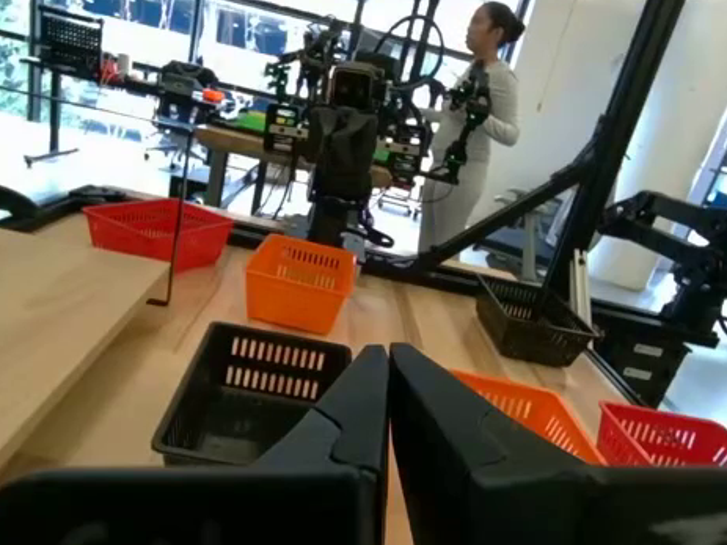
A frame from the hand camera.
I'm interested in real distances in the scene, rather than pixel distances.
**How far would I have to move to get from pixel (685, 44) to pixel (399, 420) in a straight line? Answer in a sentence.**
They're about 155.0 inches apart.

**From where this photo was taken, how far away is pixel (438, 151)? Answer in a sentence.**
Its depth is about 87.6 inches.

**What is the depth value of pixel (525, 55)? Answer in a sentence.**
Its depth is about 139.5 inches.

